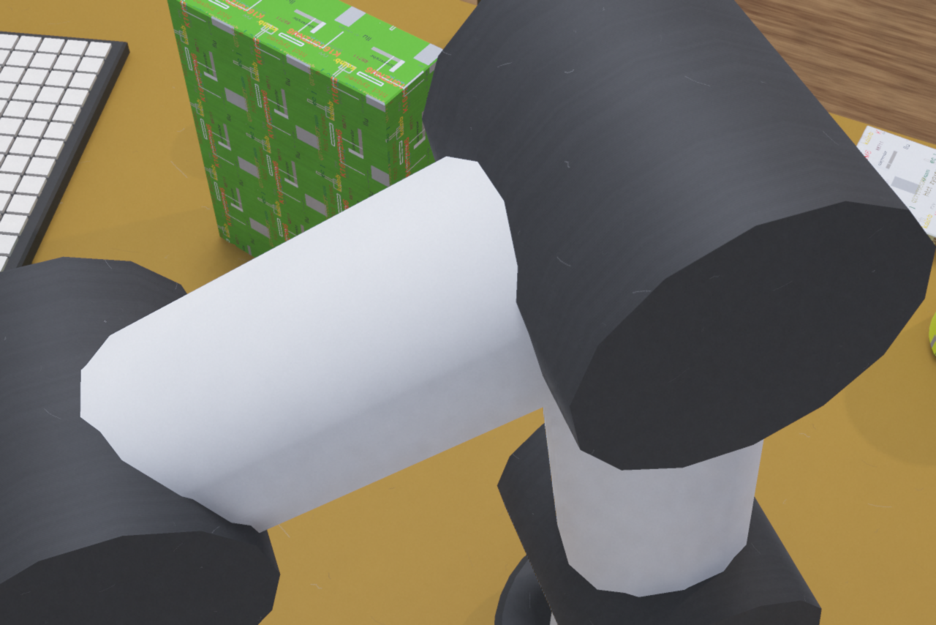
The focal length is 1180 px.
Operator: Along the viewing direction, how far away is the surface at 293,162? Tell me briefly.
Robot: 70.9 cm, roughly.
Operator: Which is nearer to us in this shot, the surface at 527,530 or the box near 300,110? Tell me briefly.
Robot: I'd say the surface at 527,530.
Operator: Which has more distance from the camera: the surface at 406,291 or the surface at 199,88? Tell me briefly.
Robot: I think the surface at 199,88.
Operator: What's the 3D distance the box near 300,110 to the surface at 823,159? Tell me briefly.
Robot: That's roughly 42.7 cm.
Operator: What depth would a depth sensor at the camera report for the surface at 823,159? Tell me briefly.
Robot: It's roughly 29.0 cm from the lens.
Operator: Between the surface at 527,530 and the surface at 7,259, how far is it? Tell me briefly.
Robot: Roughly 44.5 cm.
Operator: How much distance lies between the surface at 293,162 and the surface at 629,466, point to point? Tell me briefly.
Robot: It's about 41.9 cm.
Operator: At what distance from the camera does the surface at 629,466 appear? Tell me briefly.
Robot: I'd say 34.1 cm.
